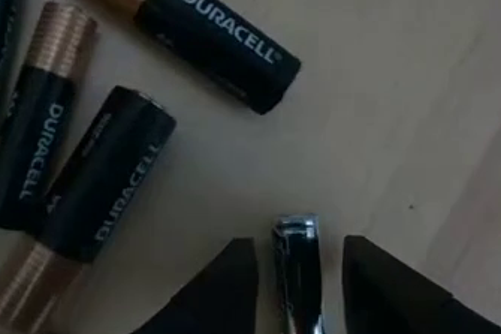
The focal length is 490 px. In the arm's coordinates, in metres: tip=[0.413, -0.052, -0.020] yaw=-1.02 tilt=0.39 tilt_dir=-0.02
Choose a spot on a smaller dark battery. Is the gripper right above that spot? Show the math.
Smaller dark battery: pixel (298, 274)
Spot straight below the gripper: (284, 256)
Offset right in the picture ≈ 0.001 m
Offset up in the picture ≈ -0.003 m
Picture right, in the arm's axes = (cos(yaw), sin(yaw)) = (cos(-1.02), sin(-1.02)) = (0.523, -0.852)
Picture up, in the arm's axes = (-sin(yaw), cos(yaw)) = (0.852, 0.523)
Move = offset right × picture right + offset up × picture up = 0.001 × (0.523, -0.852) + (-0.003) × (0.852, 0.523) = (-0.002, -0.002) m
Goal = tip + move = (0.413, -0.052) + (-0.002, -0.002) = (0.411, -0.054) m
Length of the move = √((-0.002)² + (-0.002)²) = 0.003 m
Lined up (within 0.02 m)? 0.003 < 0.02, so yes
